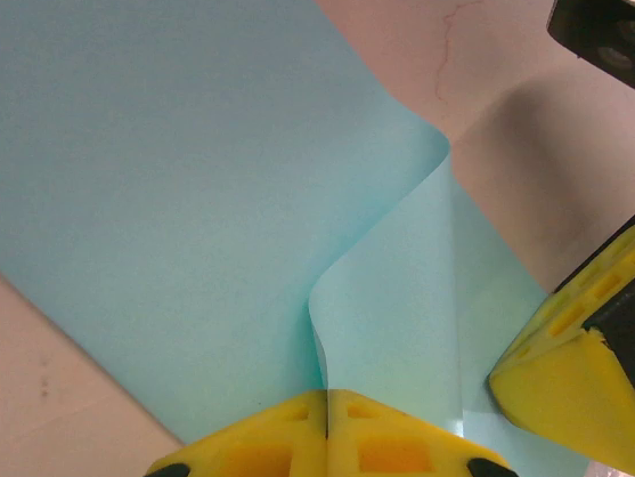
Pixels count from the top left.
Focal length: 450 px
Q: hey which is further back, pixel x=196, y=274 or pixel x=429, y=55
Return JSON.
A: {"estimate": "pixel x=429, y=55"}
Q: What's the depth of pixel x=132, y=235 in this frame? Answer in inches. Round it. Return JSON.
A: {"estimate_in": 4}
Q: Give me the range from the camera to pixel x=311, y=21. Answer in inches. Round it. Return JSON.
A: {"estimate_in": 5}
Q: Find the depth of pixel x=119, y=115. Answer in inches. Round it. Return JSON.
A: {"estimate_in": 4}
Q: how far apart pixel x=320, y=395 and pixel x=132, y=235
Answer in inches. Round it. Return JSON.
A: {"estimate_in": 2}
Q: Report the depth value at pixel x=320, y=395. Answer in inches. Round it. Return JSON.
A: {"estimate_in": 3}
